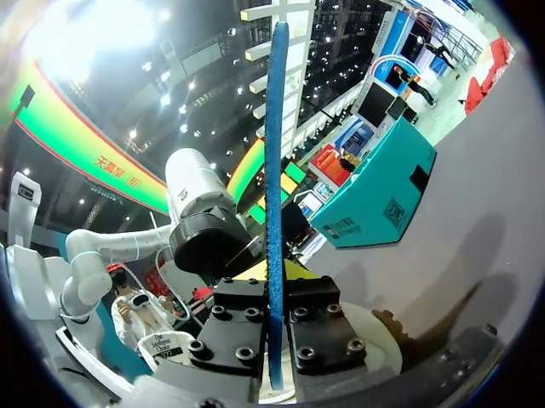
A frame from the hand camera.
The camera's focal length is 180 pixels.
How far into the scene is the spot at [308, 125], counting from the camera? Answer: 858.6cm
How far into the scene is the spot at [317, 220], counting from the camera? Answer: 54.5cm
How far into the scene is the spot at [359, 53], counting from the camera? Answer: 662.1cm
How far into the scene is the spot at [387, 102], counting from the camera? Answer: 467.7cm
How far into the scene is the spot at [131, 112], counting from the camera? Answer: 369.3cm
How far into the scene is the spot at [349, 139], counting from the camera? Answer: 776.1cm
